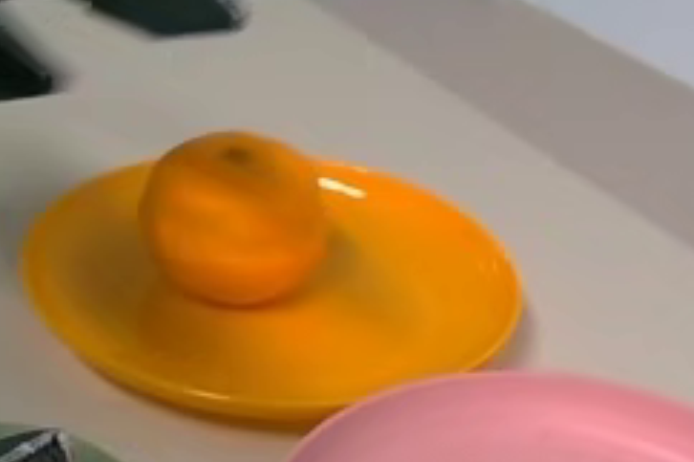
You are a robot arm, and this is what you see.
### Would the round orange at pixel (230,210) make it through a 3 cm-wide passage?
no

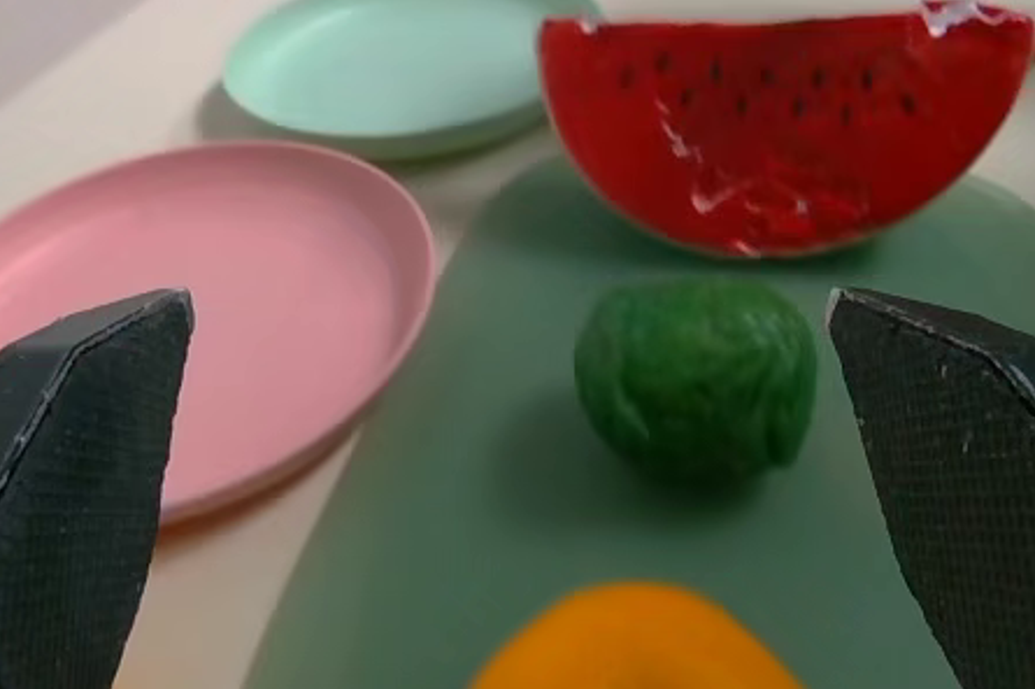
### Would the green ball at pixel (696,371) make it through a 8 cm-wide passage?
yes

